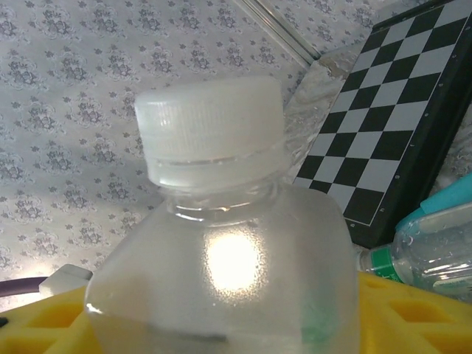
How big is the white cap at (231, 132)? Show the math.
Actual span: about 4.0 cm
Edge pixels: (143, 146), (283, 124)
Apparent span = sqrt((283 - 143)^2 + (146 - 124)^2) = 142 px
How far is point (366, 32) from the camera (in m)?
0.58
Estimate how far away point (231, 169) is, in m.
0.08
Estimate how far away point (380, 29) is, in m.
0.47
